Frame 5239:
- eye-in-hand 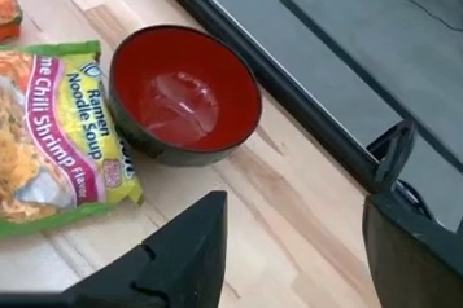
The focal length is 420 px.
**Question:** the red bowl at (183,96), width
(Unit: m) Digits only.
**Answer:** 0.116

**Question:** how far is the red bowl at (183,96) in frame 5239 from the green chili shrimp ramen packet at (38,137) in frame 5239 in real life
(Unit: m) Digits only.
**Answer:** 0.110

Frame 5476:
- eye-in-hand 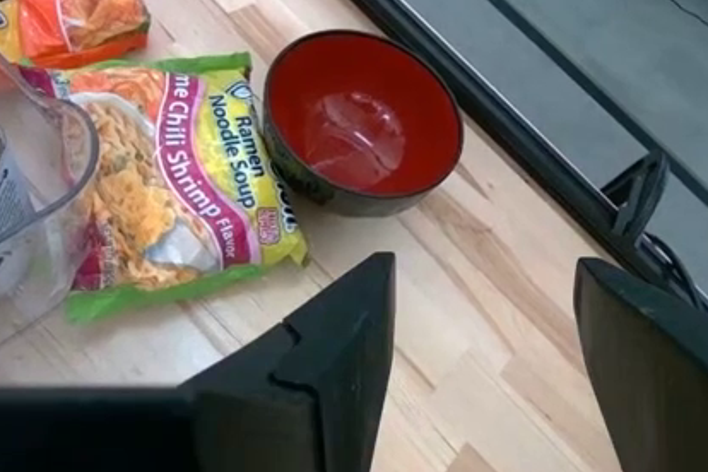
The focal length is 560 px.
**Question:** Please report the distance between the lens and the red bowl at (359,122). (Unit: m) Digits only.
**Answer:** 0.340

